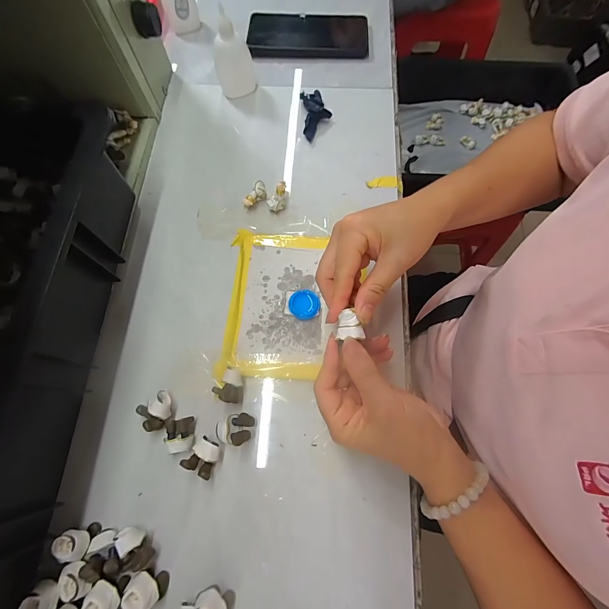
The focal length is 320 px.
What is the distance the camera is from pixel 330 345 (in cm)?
25.2

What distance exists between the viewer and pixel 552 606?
205 mm

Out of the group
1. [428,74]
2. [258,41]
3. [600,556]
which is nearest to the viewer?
[600,556]

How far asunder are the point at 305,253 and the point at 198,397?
0.571 feet

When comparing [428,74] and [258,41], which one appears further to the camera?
[428,74]

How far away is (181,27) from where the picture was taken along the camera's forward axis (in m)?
0.461

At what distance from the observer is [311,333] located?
304mm

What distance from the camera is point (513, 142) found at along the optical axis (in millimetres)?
301

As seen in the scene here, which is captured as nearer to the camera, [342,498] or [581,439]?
[581,439]

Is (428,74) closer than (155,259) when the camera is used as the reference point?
No

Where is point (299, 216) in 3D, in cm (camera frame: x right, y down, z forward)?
(-0.5, -9.8, 35.3)

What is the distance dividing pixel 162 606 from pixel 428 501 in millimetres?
210

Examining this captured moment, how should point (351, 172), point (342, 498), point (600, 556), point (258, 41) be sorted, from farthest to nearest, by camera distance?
point (258, 41)
point (351, 172)
point (342, 498)
point (600, 556)

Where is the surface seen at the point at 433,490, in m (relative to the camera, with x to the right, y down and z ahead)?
(0.090, 0.130, 0.224)

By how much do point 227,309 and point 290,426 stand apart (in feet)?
0.409

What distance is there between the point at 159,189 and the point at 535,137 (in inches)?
15.23

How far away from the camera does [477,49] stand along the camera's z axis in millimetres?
1059

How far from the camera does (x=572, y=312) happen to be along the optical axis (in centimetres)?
19.4

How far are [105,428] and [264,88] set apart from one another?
1.435 ft

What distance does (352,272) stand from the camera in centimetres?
24.1

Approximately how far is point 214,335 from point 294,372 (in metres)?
0.084

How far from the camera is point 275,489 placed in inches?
10.22

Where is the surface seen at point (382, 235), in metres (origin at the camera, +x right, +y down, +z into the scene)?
(0.057, -0.051, 0.235)
